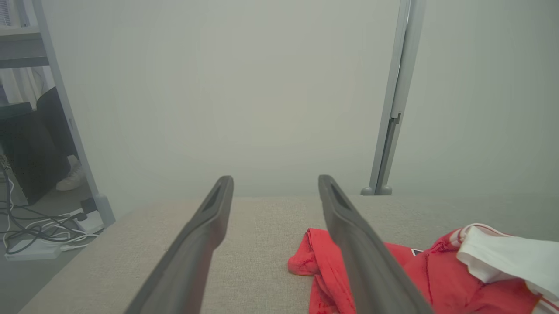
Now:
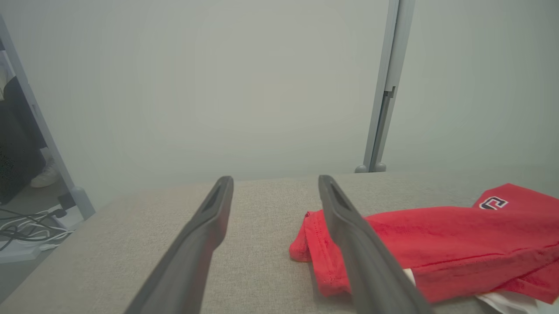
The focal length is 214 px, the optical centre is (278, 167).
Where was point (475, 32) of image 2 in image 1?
[480, 64]
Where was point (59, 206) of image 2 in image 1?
[81, 210]
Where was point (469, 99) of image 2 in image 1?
[475, 127]
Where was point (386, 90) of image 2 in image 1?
[392, 117]
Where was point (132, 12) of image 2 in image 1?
[163, 43]
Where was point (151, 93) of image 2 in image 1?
[174, 113]
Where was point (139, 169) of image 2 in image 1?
[157, 181]
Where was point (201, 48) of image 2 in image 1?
[221, 75]
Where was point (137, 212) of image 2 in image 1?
[156, 221]
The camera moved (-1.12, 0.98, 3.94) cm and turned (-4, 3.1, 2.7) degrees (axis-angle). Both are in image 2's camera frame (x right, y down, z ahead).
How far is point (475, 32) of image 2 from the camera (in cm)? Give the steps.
Match in image 1: (480, 64)
Lens distortion: too large to triangulate
Estimated depth ≈ 58.9 cm
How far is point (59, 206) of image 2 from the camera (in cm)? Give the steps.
Match in image 1: (81, 210)
Lens distortion: too large to triangulate
Estimated depth ≈ 95.6 cm
